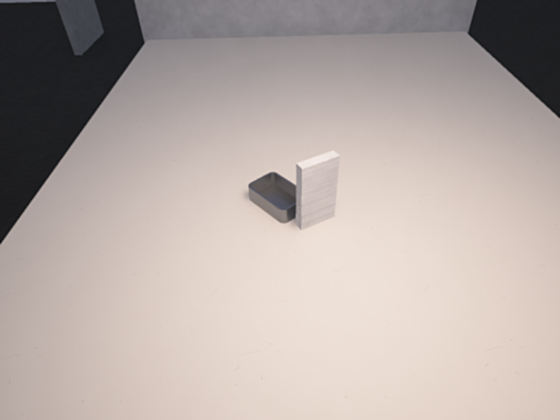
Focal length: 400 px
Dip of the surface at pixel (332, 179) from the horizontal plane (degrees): 90°
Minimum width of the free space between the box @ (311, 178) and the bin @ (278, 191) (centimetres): 1.4cm
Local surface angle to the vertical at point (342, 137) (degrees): 90°
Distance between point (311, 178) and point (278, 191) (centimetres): 14.9cm
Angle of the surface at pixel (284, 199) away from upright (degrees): 90°
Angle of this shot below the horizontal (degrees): 41°
